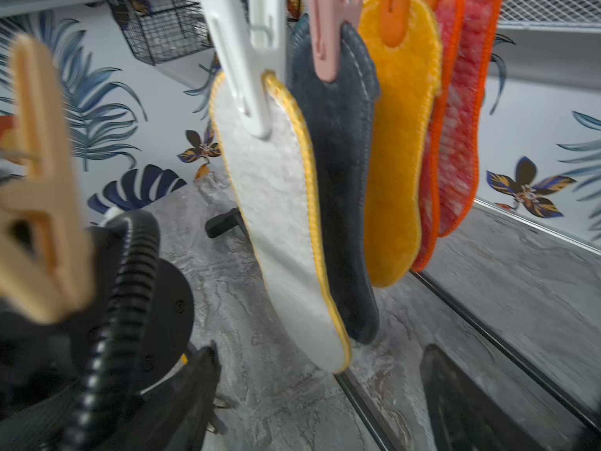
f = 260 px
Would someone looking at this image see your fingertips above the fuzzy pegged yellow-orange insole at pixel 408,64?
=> no
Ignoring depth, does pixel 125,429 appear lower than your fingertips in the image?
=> yes
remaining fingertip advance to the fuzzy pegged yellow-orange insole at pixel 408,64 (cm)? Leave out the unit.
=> 9.2
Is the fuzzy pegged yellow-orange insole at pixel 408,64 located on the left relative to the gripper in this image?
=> no
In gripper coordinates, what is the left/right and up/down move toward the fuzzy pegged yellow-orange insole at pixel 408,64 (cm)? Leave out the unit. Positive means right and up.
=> (4.5, 9.2)
